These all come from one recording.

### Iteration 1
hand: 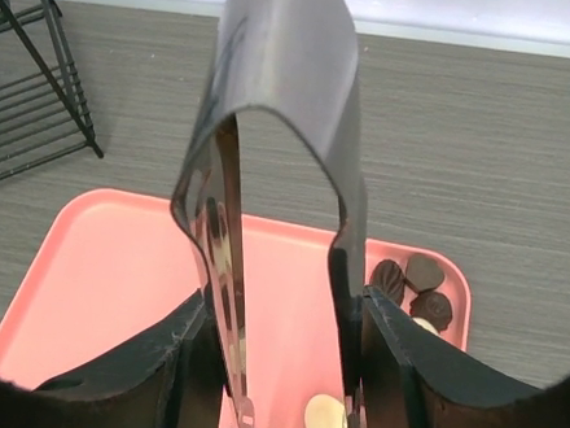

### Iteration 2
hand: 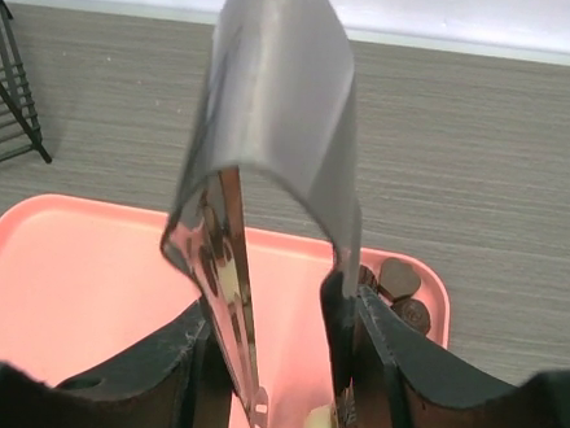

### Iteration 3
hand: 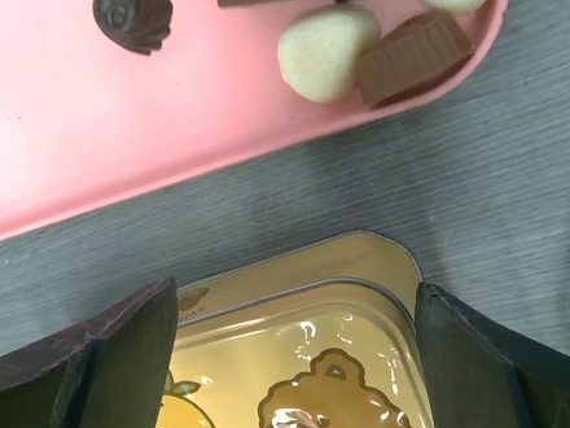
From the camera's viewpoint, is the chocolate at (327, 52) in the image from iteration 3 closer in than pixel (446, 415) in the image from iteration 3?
no

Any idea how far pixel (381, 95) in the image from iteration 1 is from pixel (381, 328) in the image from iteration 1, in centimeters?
36.7cm

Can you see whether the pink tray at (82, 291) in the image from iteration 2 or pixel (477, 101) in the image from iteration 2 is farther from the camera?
pixel (477, 101) in the image from iteration 2

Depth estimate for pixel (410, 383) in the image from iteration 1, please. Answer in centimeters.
7.6cm

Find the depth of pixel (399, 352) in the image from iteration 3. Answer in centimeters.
14.0cm

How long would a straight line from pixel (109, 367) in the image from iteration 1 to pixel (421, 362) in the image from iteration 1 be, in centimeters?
5.2cm

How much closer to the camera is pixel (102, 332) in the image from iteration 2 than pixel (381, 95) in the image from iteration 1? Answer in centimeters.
12.7cm

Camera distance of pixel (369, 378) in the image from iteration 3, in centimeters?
14.5cm

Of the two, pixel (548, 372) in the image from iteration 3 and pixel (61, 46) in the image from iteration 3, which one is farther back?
pixel (61, 46) in the image from iteration 3

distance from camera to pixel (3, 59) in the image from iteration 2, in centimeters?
41.8cm

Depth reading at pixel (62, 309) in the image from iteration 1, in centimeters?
36.0cm

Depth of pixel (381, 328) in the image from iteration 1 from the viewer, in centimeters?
10.3cm

